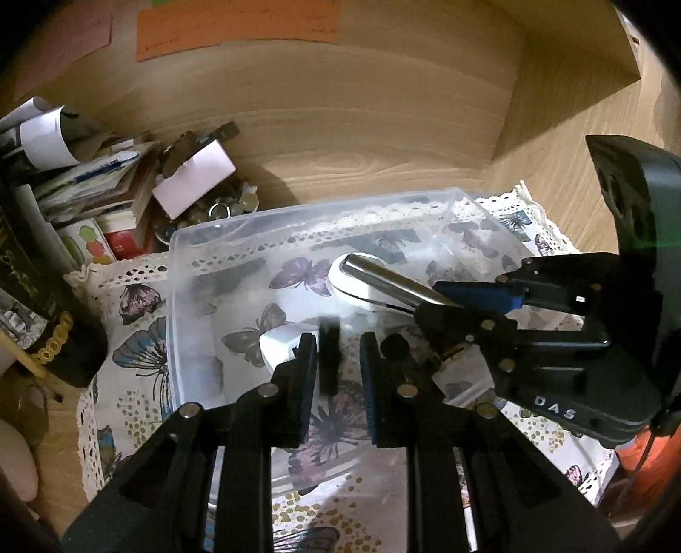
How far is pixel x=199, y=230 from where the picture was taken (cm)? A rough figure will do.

16 centimeters

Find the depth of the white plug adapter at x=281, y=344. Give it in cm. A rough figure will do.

14 centimeters

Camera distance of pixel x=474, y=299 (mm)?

143 millimeters

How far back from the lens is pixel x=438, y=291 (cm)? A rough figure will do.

16 centimeters

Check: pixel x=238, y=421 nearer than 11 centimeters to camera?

Yes

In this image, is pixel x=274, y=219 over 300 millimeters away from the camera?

No

